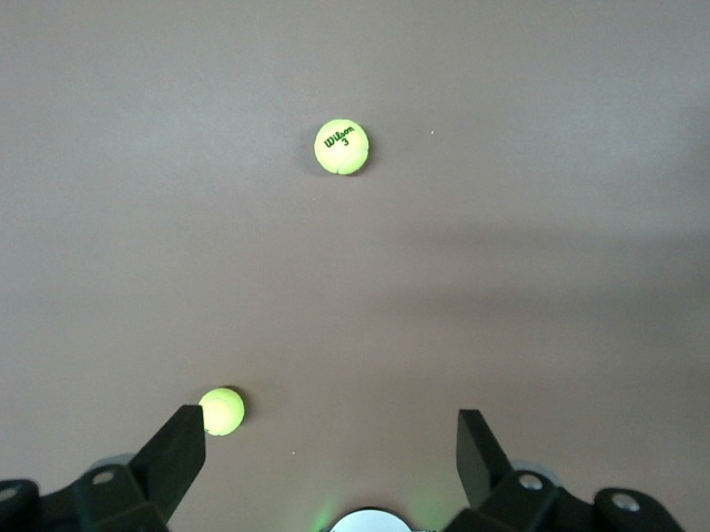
[request] gripper aperture needed for the tennis ball at pixel (341, 146)?
[reply] About 6.4 cm.
